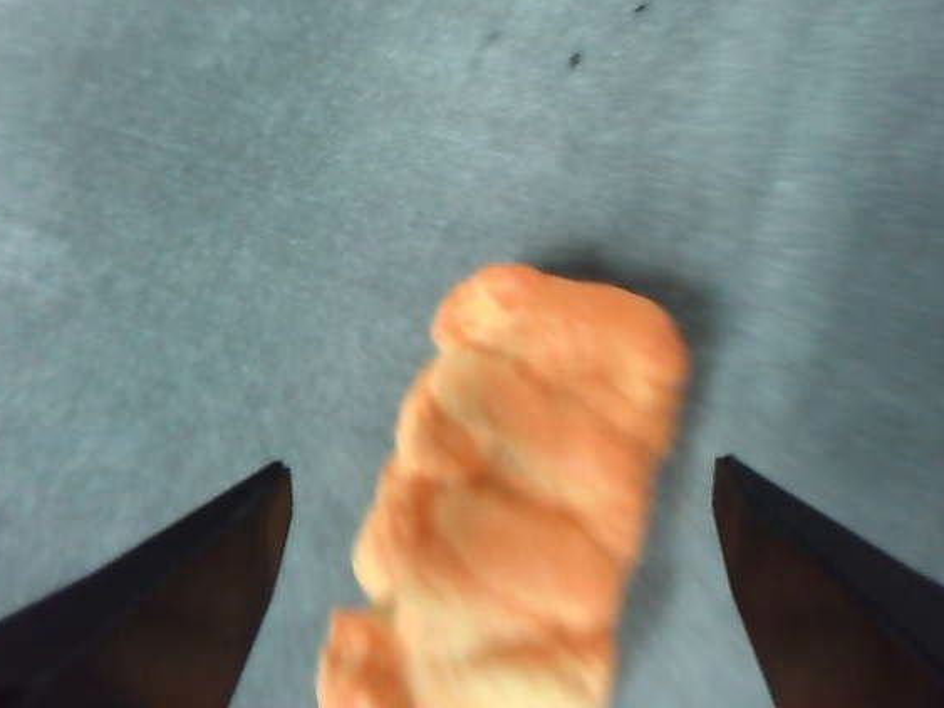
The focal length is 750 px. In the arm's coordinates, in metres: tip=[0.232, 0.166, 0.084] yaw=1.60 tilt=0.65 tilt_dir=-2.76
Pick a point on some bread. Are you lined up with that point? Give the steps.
Bread: at (513, 482)
Spot straight below the gripper: (540, 485)
Error right in the picture ~ -0.005 m
Error up in the picture ~ 0.000 m
Picture right, in the arm's axes = (cos(yaw), sin(yaw)) = (cos(1.60), sin(1.60)) = (-0.029, 1.000)
Picture up, in the arm's axes = (-sin(yaw), cos(yaw)) = (-1.000, -0.029)
Move = error right * picture right + error up * picture up = -0.005 * (-0.029, 1.000) + 0.000 * (-1.000, -0.029) = (0.000, -0.005) m
Target = tip + move = (0.232, 0.166) + (0.000, -0.005) = (0.232, 0.161) m
Length of the move = sqrt(0.000**2 + (-0.005)**2) = 0.005 m
Lined up (within 0.02 m)? 0.005 < 0.02, so yes
